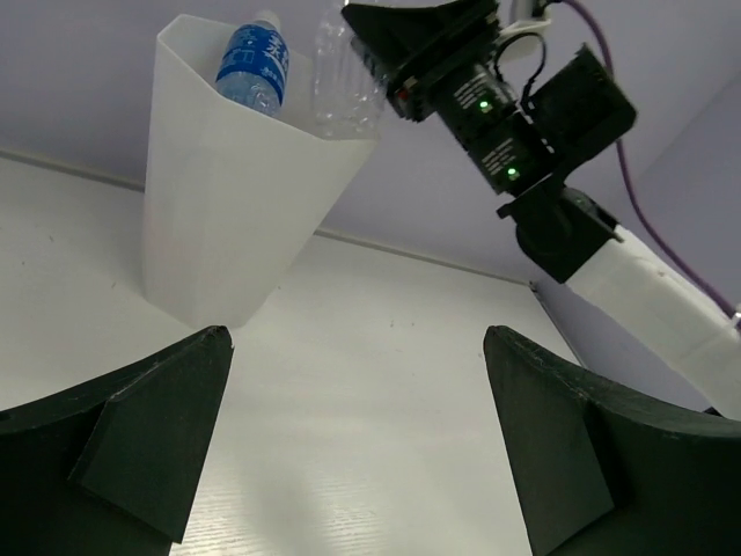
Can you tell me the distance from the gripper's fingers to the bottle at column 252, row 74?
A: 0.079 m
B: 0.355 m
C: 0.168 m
B
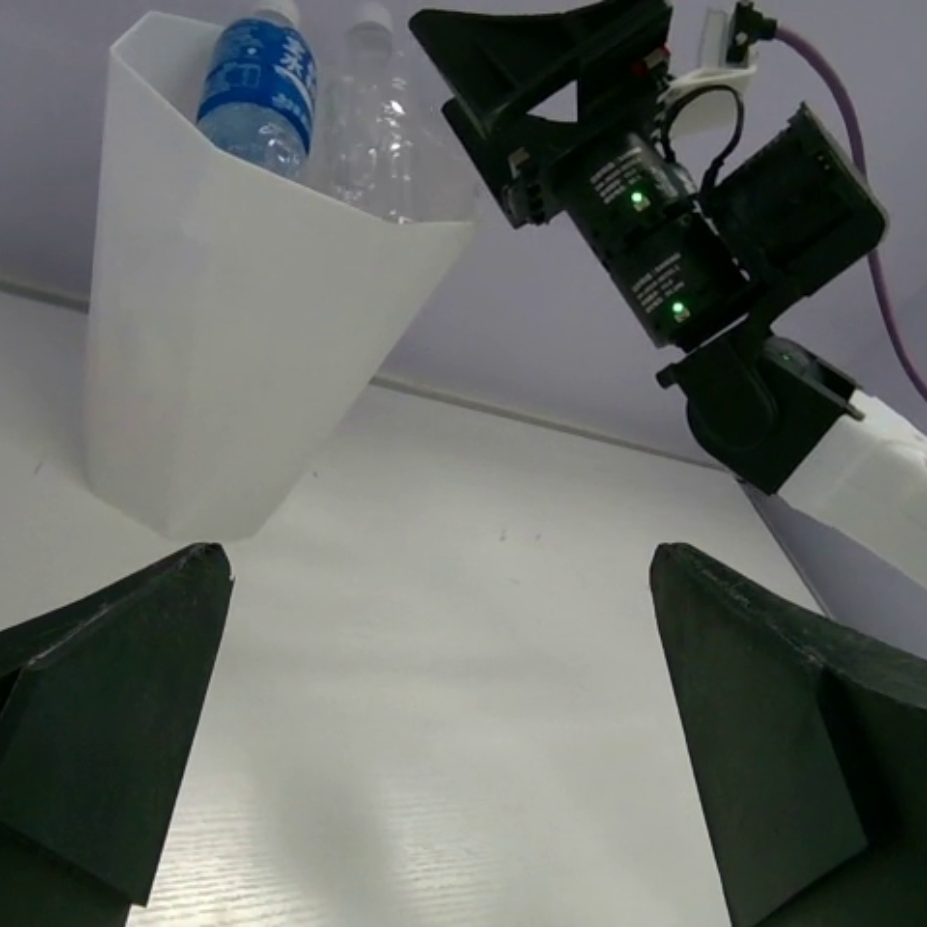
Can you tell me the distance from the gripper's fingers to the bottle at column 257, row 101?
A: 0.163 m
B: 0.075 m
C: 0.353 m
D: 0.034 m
C
